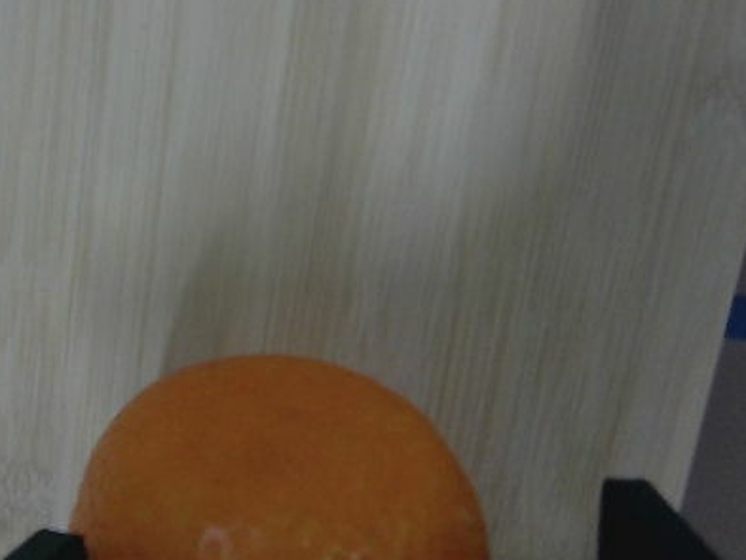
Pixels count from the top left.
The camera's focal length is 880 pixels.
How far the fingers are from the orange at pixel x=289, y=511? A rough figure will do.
Approximately 2 in.
